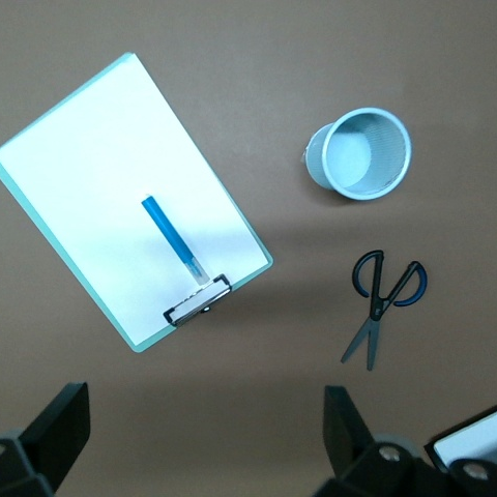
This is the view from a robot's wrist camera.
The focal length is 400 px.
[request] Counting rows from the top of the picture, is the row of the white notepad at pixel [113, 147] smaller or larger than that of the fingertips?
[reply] The row number is smaller for the white notepad at pixel [113, 147].
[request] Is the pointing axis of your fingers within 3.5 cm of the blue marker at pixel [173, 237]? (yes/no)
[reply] No
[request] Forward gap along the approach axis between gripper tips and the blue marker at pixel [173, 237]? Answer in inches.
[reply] The blue marker at pixel [173, 237] is 13.3 in ahead.
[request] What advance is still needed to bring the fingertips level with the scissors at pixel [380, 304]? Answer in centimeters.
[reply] Around 35.4 cm to go.
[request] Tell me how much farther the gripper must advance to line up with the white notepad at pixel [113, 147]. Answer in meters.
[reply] Around 0.344 m to go.
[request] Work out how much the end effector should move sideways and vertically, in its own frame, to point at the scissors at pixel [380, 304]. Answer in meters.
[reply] The alignment correction needed for the scissors at pixel [380, 304] in the tool frame is 0.203 m right and 0.053 m down.
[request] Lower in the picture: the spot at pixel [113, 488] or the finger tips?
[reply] In the picture, the spot at pixel [113, 488] appears lower than the finger tips.
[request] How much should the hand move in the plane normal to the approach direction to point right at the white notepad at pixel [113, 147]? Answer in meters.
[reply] To line the gripper up with the white notepad at pixel [113, 147] in its own frame, it should move 0.136 m left and 0.146 m up.
